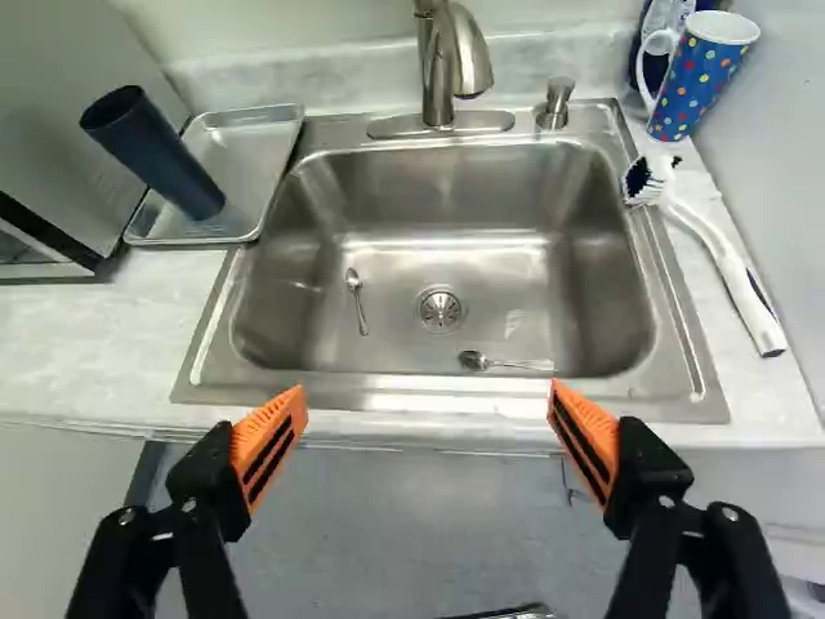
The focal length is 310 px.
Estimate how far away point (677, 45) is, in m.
0.40
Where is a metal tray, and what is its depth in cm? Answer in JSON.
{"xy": [241, 147], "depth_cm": 58.5}
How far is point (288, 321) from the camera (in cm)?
52.4
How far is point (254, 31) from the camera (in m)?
0.52
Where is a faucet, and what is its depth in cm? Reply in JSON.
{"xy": [454, 54], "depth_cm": 29.8}
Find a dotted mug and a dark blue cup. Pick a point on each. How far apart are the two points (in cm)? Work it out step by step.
Dotted mug: pixel (709, 52), depth ≈ 36.6 cm
Dark blue cup: pixel (121, 121), depth ≈ 35.3 cm
Gap in the image plane ≈ 72.1 cm
Depth gap = 36.6 - 35.3 = 1.3 cm
Straight-line distance = √(gap in the image plane² + depth gap²) = √(72.1² + 1.3²) = 72.1 cm
